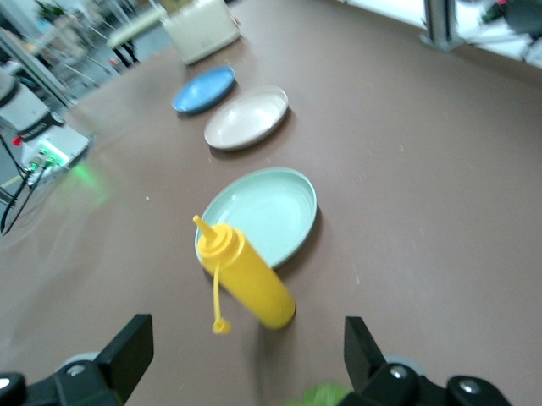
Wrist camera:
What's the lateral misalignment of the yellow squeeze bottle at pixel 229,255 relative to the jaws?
Left: 2.7 centimeters

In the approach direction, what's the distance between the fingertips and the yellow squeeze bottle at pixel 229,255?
12.9 centimeters

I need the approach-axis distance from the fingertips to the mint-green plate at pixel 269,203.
36.2 centimeters

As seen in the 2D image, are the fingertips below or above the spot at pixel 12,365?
Above

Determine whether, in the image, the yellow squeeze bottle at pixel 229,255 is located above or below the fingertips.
Above

